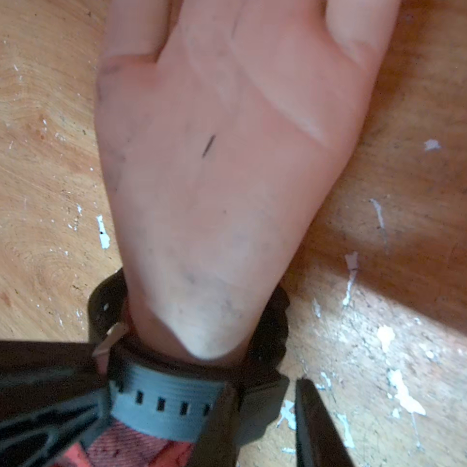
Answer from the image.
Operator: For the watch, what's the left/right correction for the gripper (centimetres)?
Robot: 3.3 centimeters left
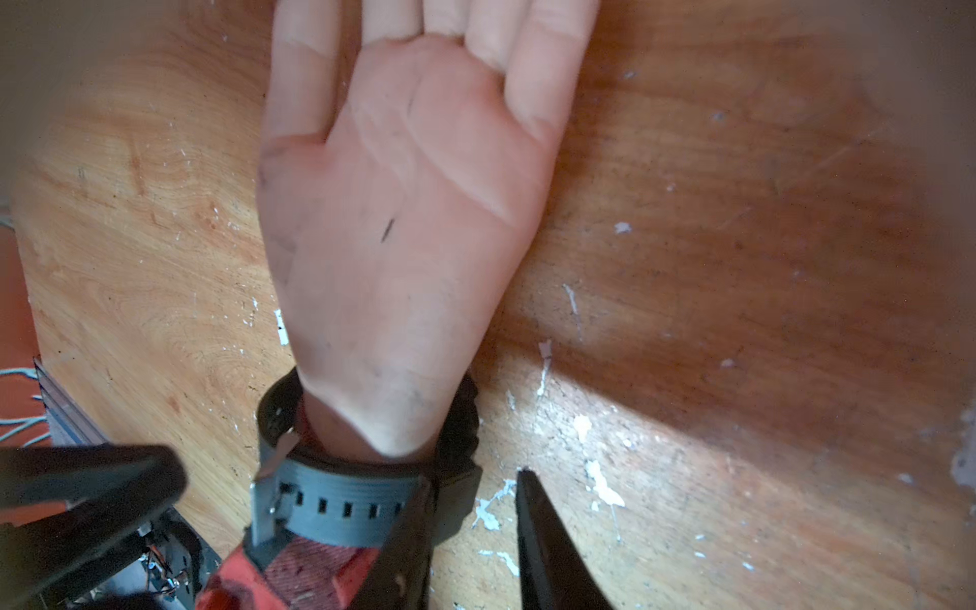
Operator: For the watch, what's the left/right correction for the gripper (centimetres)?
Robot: 4.4 centimeters left
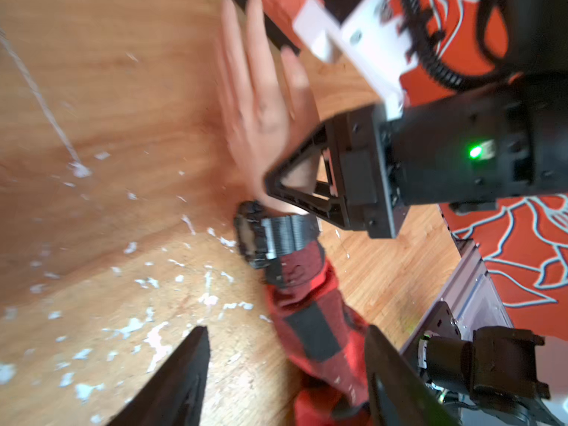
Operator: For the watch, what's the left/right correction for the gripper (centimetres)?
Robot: 1.0 centimeters left
